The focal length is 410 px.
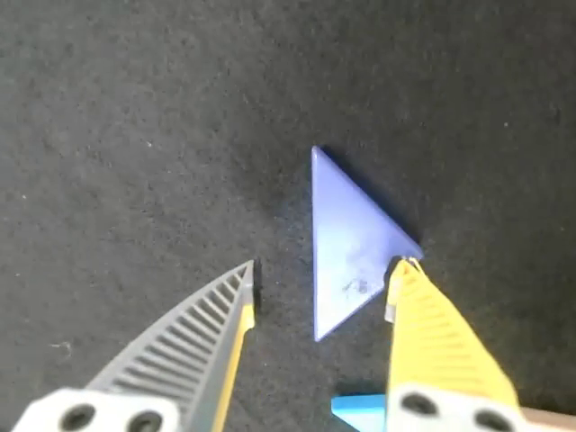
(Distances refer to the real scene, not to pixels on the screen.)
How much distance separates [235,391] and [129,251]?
6.5cm

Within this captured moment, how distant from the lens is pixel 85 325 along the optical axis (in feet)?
0.51

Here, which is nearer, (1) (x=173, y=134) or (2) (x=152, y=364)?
(2) (x=152, y=364)

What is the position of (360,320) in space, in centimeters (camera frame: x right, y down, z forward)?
(2.7, 3.7, 13.6)

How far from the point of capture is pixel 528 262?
12.2cm

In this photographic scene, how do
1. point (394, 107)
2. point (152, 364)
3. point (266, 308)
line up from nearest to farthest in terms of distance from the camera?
1. point (152, 364)
2. point (394, 107)
3. point (266, 308)

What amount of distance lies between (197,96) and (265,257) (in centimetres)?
5.5

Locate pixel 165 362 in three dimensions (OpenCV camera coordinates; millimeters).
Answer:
(-24, 32, 86)

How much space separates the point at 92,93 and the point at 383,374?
132 mm

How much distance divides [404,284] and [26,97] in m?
0.13

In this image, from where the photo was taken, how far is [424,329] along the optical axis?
0.10m

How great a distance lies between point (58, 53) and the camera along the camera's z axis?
12.5cm

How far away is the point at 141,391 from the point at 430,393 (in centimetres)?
5.4

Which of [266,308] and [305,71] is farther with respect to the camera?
[266,308]

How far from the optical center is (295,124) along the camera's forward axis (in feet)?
0.40

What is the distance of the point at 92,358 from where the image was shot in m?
0.16

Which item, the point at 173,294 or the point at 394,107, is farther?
the point at 173,294

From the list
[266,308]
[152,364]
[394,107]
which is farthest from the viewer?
[266,308]

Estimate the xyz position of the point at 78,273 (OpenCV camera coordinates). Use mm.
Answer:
(-71, 22, 147)

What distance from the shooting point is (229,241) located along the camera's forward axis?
0.14 m

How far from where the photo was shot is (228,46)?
117 mm

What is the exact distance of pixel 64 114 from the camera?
0.13 metres

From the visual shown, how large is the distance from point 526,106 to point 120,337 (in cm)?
15.2
